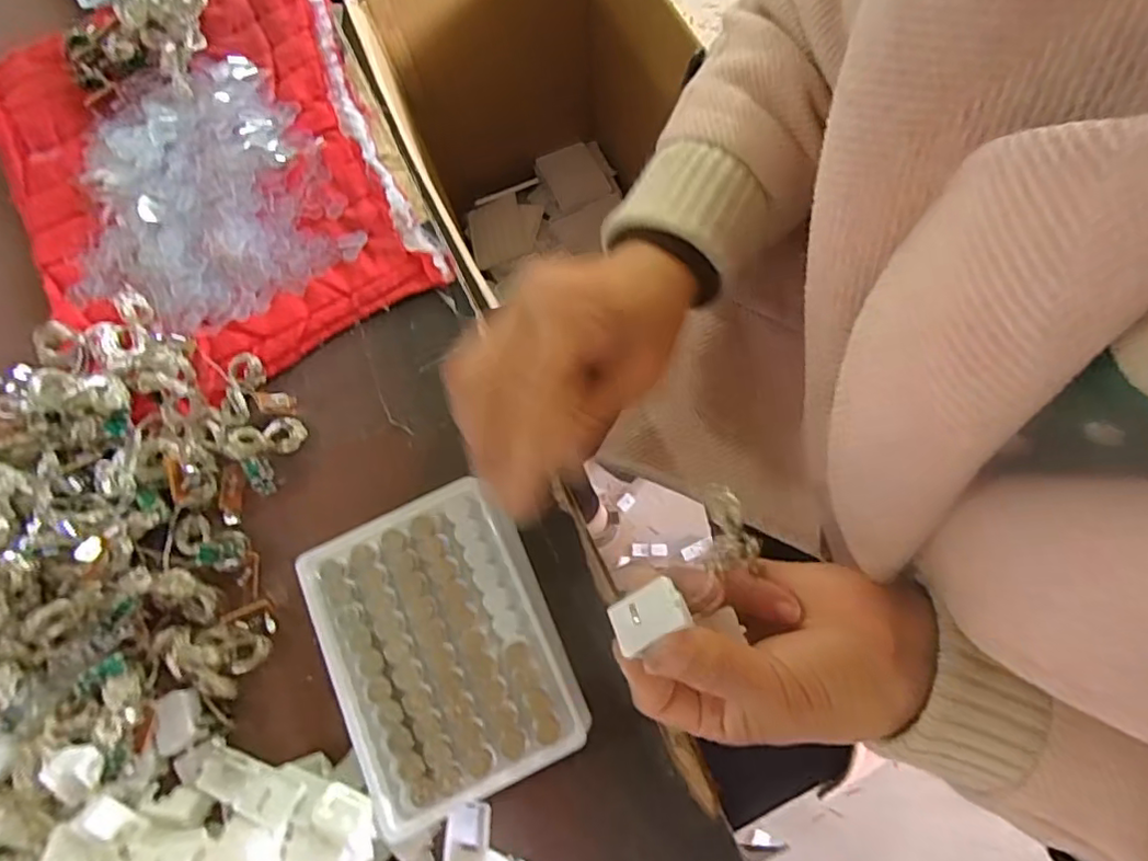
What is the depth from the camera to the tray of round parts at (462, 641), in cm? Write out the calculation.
Edge pixels: (383, 515), (493, 795)
Real span parallel to the image plane ≈ 14.4 cm
Span in the image = √((493 - 383)² + (795 - 515)²) = 301 px
Focal length ≈ 640 px
Distance = focal length × real span / span in the image = 640 × 14.4 / 301 = 30.6 cm
